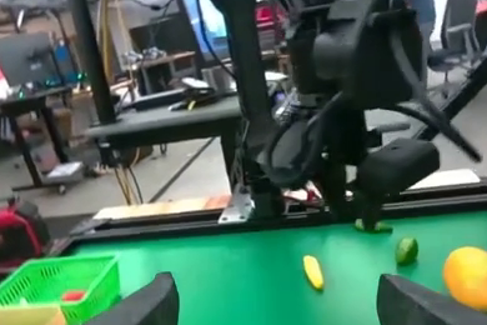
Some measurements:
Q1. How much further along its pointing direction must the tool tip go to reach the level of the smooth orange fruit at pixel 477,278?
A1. around 9.9 inches

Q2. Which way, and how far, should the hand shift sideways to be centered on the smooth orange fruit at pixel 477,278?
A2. right by 8.5 inches

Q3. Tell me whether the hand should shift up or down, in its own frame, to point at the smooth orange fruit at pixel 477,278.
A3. down

